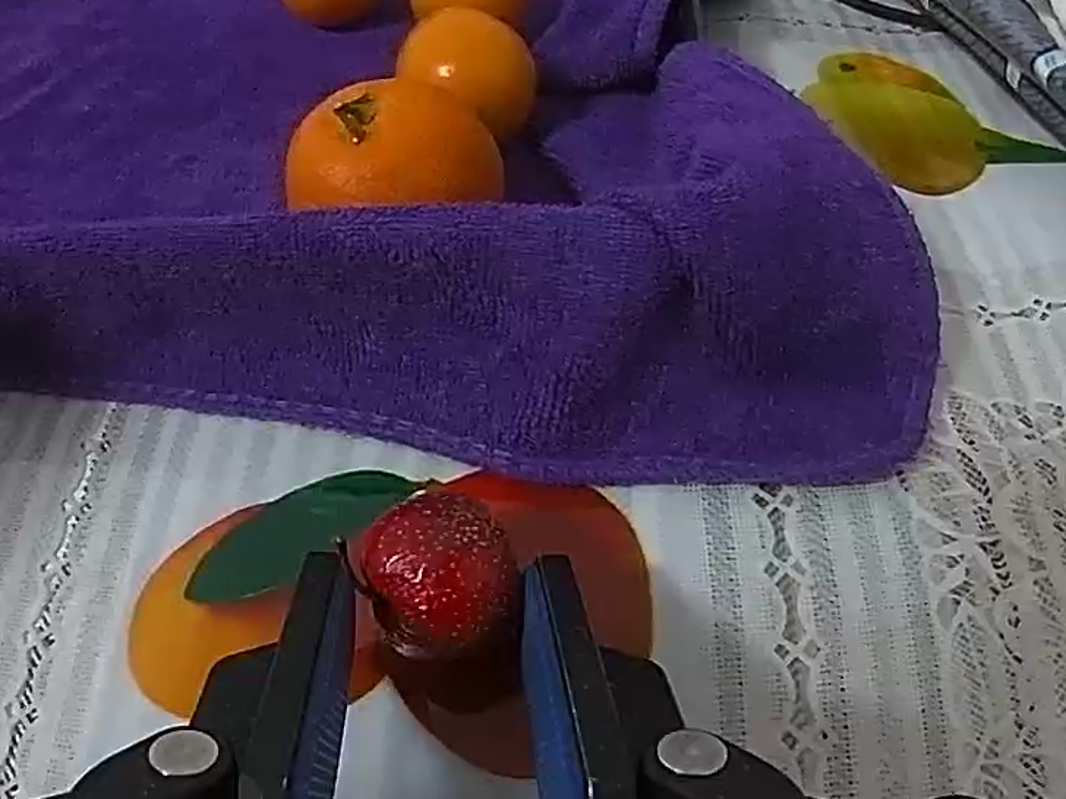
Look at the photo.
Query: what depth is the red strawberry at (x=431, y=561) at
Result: Approx. 11.5 cm.
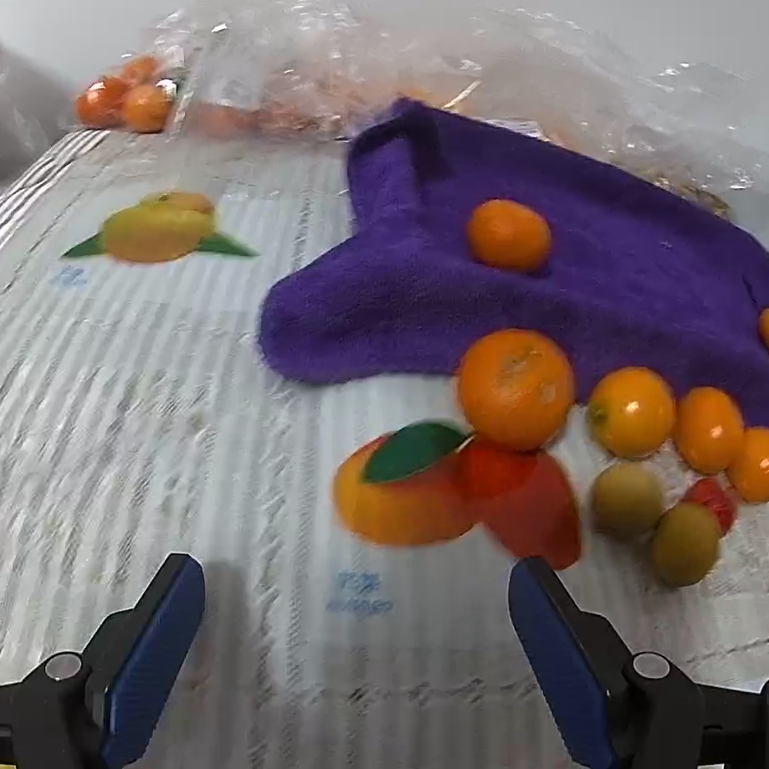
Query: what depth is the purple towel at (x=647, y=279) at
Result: Approx. 27.1 cm.
